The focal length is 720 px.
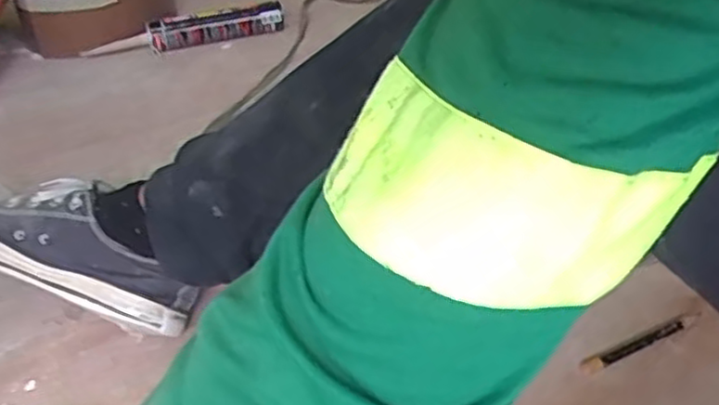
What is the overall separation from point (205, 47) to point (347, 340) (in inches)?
38.16

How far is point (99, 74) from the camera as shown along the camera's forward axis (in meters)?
1.035

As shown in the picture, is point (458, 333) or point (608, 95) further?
point (458, 333)

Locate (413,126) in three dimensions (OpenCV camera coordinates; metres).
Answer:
(0.015, -0.022, 0.206)

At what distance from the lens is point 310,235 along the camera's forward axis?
23.0 centimetres

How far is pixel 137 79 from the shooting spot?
40.88 inches

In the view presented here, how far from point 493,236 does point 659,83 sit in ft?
0.191

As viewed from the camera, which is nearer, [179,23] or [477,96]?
[477,96]

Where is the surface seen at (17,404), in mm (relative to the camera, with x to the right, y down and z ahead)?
(-267, 157, 569)

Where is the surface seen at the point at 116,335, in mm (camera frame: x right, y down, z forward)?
(-208, 114, 622)

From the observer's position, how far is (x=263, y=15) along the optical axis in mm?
1148

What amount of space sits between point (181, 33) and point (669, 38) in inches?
39.65

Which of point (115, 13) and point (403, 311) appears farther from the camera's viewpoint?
point (115, 13)

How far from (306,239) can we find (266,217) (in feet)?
1.092

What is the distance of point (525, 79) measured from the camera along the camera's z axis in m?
0.183

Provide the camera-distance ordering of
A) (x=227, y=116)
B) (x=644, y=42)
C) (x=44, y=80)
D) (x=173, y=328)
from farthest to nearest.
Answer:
(x=44, y=80)
(x=227, y=116)
(x=173, y=328)
(x=644, y=42)

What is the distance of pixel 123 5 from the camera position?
113.2cm

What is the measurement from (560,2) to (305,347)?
0.122m

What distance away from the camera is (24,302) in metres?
0.646

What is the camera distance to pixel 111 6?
3.616ft

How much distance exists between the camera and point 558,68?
0.592 feet

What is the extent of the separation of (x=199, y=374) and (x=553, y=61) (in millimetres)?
146

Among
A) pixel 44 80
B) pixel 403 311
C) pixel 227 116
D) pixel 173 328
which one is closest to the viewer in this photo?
pixel 403 311
